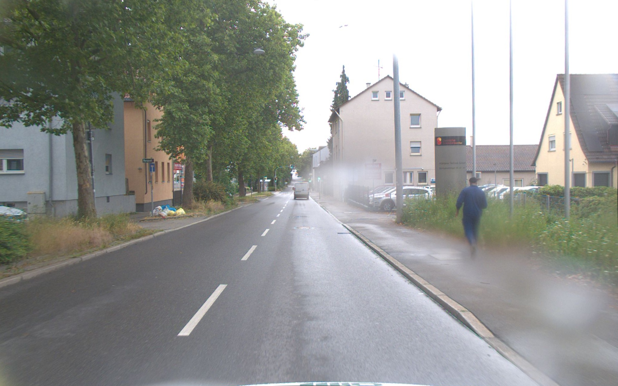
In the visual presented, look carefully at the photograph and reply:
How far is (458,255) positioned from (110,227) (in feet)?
30.2

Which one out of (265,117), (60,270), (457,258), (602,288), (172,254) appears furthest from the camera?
(265,117)

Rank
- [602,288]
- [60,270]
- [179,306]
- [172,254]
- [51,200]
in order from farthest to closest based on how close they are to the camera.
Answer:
[51,200], [172,254], [60,270], [602,288], [179,306]

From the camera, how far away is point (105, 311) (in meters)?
6.57

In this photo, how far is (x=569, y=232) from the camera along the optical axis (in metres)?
9.86

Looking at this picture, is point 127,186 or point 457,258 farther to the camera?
point 127,186

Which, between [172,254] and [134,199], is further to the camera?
[134,199]

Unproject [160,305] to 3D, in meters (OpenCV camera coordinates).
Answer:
(-2.05, 1.47, 6.93)

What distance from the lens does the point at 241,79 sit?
116 feet

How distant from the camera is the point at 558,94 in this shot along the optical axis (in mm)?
43249

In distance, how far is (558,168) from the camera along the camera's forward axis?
43.5m

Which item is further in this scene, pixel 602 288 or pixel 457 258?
pixel 457 258

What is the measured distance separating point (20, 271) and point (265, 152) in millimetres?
59604

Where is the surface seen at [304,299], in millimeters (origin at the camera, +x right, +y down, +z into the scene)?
(-141, 1499, 7411)

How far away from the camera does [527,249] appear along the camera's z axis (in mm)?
10721

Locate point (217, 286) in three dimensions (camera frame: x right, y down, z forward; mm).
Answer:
(-1565, 1486, 8420)

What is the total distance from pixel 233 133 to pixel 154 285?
30259mm

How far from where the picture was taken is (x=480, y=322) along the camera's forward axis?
19.3 feet

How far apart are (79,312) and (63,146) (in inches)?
845

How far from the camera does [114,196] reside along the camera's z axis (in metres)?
32.1

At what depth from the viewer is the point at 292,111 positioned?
59.1m

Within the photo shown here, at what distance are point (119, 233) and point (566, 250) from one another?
38.1 ft

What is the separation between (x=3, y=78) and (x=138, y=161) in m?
26.2
